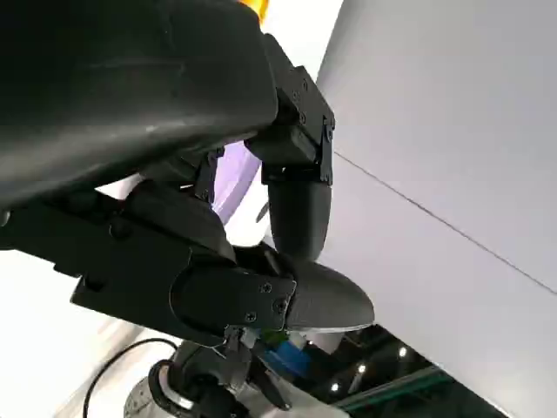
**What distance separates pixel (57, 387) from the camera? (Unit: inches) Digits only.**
13

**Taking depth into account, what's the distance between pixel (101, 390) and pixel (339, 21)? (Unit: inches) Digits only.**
24

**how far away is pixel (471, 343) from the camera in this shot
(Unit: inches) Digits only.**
29

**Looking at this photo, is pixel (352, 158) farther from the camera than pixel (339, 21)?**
Yes

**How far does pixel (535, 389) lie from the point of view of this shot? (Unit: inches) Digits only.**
28

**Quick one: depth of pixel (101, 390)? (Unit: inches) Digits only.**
18

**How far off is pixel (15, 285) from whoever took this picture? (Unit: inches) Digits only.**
8

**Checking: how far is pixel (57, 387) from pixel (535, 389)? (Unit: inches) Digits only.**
34

